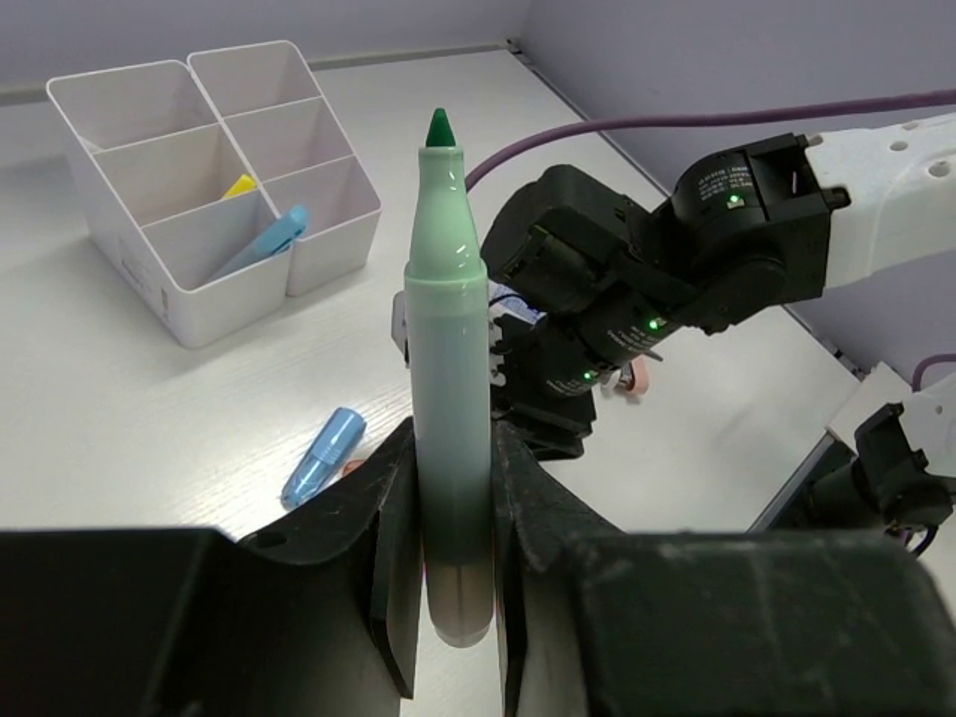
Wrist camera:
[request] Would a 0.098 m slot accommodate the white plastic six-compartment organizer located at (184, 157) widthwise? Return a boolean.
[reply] False
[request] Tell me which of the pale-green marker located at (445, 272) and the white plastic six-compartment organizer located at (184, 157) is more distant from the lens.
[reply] the white plastic six-compartment organizer
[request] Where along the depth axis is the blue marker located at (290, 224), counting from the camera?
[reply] About 42 cm.
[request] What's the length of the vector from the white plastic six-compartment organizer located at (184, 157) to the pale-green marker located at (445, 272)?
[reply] It comes to 42 cm.
